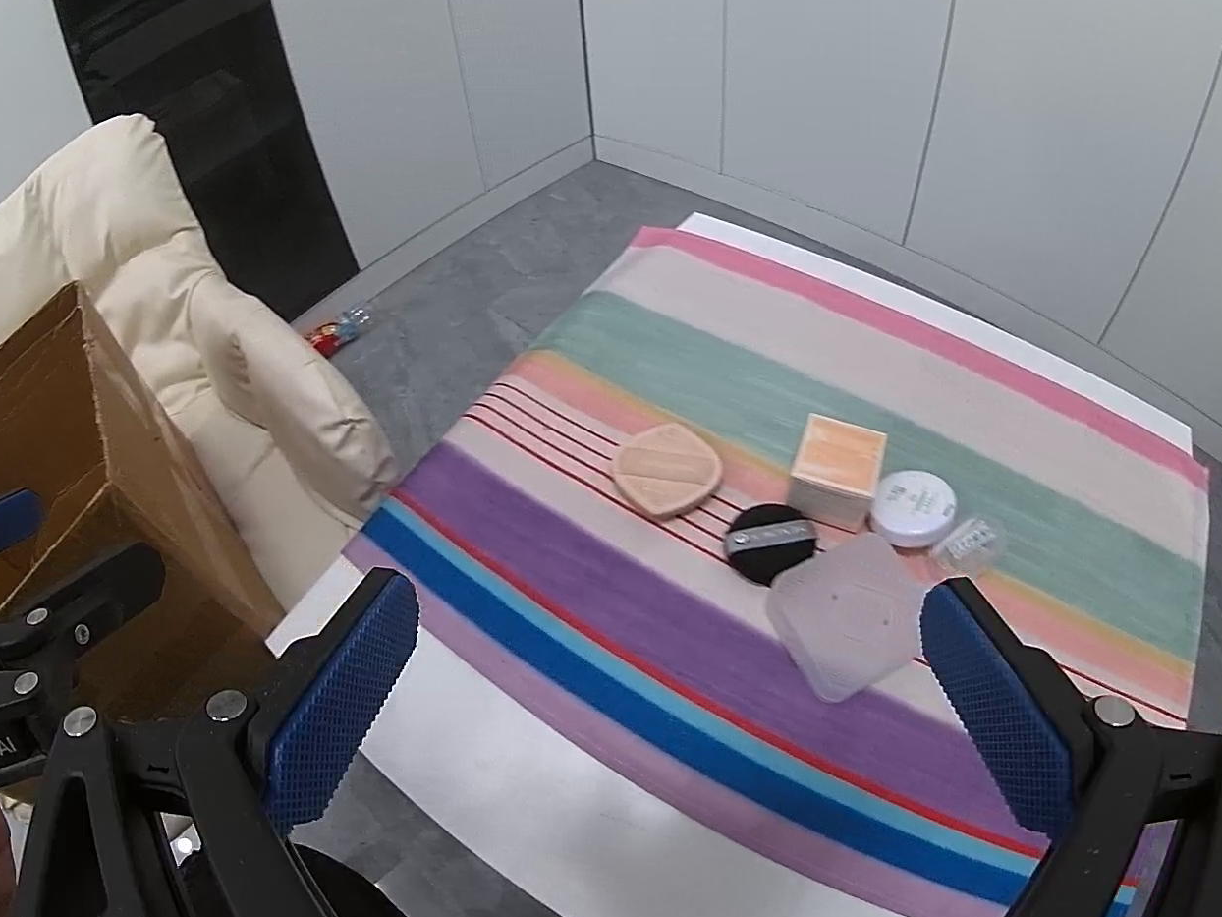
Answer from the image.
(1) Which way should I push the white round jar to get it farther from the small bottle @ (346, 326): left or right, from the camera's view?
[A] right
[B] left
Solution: A
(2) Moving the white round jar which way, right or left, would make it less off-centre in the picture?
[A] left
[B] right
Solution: A
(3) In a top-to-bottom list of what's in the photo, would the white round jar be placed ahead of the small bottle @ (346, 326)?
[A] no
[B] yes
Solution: A
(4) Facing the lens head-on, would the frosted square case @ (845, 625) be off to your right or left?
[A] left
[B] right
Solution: A
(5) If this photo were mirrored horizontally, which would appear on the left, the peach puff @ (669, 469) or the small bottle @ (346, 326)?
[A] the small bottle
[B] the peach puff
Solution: B
